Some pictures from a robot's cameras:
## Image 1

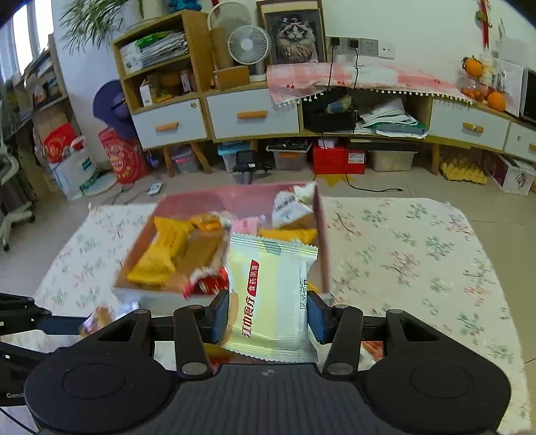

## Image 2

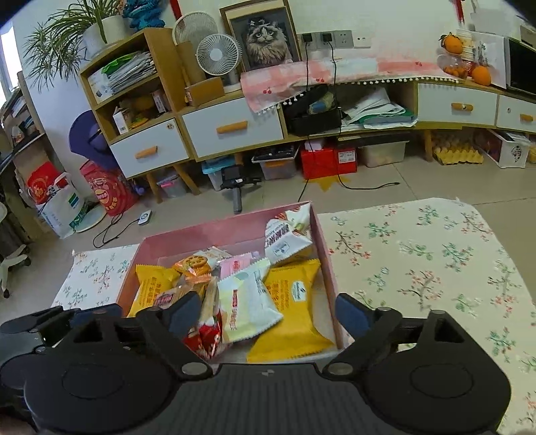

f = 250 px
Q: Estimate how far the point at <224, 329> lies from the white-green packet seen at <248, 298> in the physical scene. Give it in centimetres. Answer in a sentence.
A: The straight-line distance between the white-green packet seen at <248, 298> and the point at <224, 329> is 3.4 centimeters.
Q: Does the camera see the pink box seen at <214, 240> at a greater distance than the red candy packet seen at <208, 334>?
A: Yes.
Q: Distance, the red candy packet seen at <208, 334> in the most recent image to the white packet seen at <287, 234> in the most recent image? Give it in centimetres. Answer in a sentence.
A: Between the red candy packet seen at <208, 334> in the most recent image and the white packet seen at <287, 234> in the most recent image, the distance is 12.7 centimeters.
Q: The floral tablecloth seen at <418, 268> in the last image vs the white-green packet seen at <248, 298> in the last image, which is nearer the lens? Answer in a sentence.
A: Of the two, the floral tablecloth seen at <418, 268> in the last image and the white-green packet seen at <248, 298> in the last image, the one nearest the camera is the white-green packet.
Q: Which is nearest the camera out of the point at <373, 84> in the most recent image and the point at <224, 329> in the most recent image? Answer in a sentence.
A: The nearer to the camera, of the point at <373, 84> in the most recent image and the point at <224, 329> in the most recent image, is the point at <224, 329> in the most recent image.
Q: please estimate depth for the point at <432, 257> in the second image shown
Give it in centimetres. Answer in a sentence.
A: The estimated depth of the point at <432, 257> in the second image shown from the camera is 25.2 centimeters.
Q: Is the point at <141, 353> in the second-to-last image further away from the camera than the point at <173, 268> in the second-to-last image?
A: No.
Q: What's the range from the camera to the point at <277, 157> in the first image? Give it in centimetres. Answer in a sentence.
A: The point at <277, 157> in the first image lies at roughly 106.0 centimeters from the camera.
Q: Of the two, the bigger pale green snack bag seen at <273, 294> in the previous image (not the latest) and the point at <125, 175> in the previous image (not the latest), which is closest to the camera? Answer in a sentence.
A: Looking at the bigger pale green snack bag seen at <273, 294> in the previous image (not the latest) and the point at <125, 175> in the previous image (not the latest), the camera sits closer to the bigger pale green snack bag seen at <273, 294> in the previous image (not the latest).
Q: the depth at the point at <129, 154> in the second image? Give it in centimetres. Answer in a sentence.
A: Measured from the camera, the point at <129, 154> in the second image is 93.0 centimeters away.
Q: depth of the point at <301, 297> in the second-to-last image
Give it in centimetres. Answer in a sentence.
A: Looking through the camera, the point at <301, 297> in the second-to-last image is about 13.1 centimeters away.
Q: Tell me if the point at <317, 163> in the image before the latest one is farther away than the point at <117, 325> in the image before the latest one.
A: Yes.
